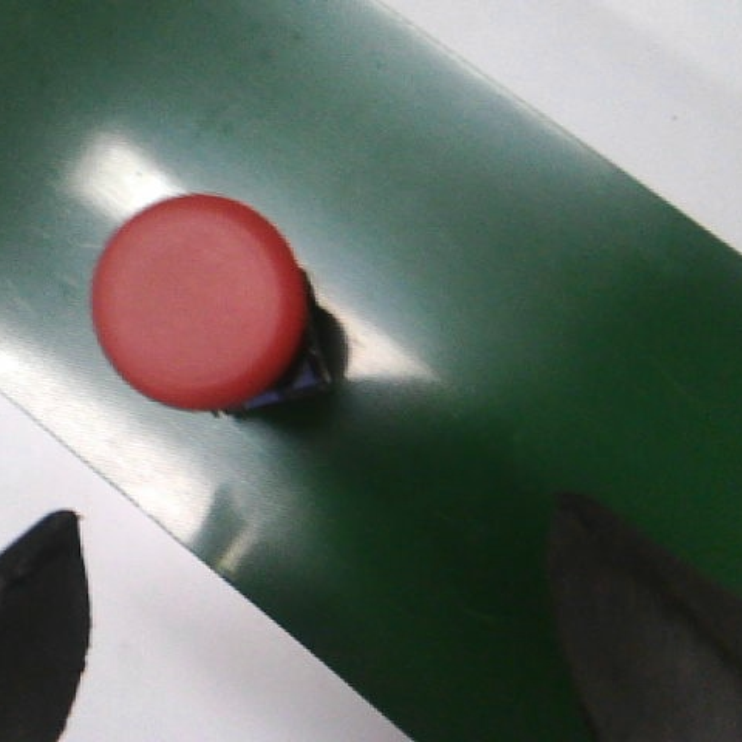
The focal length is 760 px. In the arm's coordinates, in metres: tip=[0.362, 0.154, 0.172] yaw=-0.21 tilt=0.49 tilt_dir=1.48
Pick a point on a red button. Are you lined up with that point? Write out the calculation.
Red button: at (200, 302)
Where the gripper would land: (347, 517)
Gap right in the image ≈ -0.020 m
Gap up in the image ≈ 0.041 m
Image right, in the arm's axes = (cos(yaw), sin(yaw)) = (cos(-0.21), sin(-0.21)) = (0.978, -0.208)
Image up, in the arm's axes = (-sin(yaw), cos(yaw)) = (0.208, 0.978)
Move = gap right × image right + gap up × image up = -0.020 × (0.978, -0.208) + 0.041 × (0.208, 0.978) = (-0.011, 0.044) m
Target = tip + move = (0.362, 0.154) + (-0.011, 0.044) = (0.351, 0.198) m
Distance to move = √((-0.011)² + 0.044²) = 0.045 m
Lined up (within 0.02 m)? 0.045 ≥ 0.02, so no
